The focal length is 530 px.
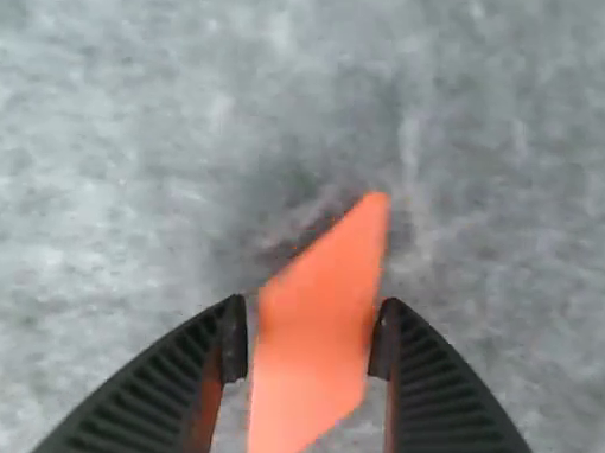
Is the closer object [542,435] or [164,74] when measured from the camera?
[164,74]

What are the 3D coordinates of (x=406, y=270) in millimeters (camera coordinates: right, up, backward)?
(25, -11, -128)

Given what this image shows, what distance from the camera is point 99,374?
131mm

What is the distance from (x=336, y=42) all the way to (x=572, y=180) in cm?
6.3

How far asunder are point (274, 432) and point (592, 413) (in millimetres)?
81

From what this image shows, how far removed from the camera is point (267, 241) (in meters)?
0.125

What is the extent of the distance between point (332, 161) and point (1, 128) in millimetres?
74

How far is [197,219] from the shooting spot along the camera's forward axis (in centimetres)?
12.4

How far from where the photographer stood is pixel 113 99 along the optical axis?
0.385 ft

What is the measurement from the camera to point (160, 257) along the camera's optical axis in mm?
125

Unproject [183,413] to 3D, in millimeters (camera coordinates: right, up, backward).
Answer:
(-20, -32, -90)

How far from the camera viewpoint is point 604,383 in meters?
0.136

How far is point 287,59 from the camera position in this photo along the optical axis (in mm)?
117

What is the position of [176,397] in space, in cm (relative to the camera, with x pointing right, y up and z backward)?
(-2.2, -3.0, -9.3)

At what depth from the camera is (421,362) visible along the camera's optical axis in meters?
0.103

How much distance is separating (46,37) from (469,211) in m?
0.101

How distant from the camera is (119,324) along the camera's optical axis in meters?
0.129

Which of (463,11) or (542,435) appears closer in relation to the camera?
(463,11)

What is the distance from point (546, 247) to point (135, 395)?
3.81 inches

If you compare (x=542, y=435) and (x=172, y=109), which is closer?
(x=172, y=109)

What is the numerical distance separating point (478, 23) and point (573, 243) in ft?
0.182
